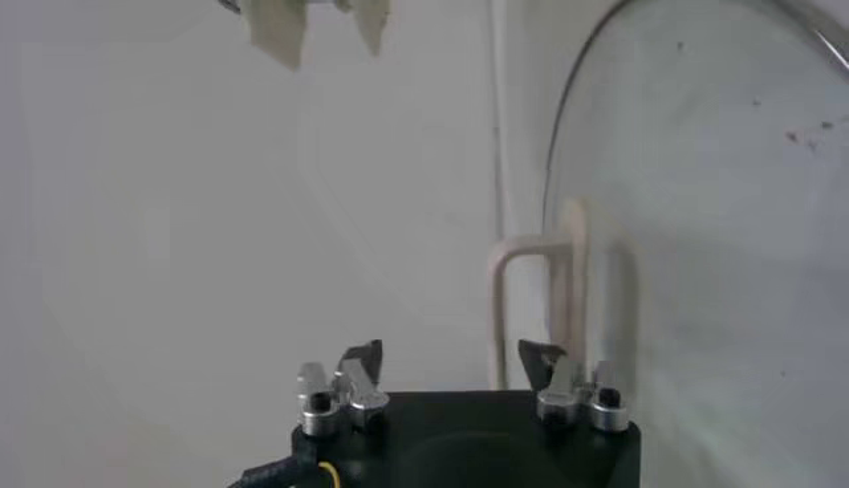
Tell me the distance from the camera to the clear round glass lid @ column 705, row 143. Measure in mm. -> 152 mm
